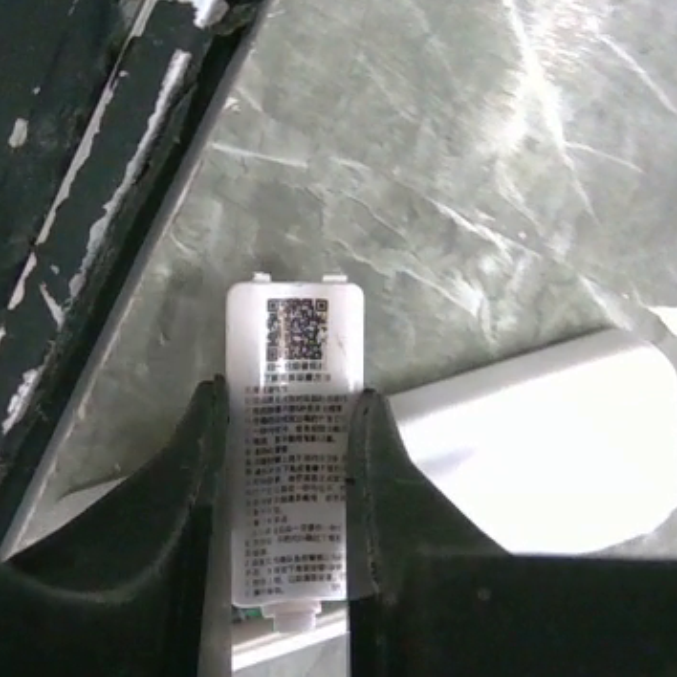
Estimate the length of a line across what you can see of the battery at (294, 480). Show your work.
Physical size: about 6.4 cm
Edges: (294, 283), (294, 630)
Size in the image = 630 - 283 = 347 px
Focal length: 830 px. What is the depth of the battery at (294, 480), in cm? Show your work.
Distance from the camera = focal length * physical size / size in the image = 830 * 6.4 / 347 = 15.3 cm
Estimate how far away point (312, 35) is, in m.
0.142
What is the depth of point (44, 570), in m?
0.070
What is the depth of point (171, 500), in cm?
9.2
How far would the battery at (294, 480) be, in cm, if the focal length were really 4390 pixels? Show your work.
Distance from the camera = focal length * physical size / size in the image = 4390 * 6.4 / 347 = 81.0 cm
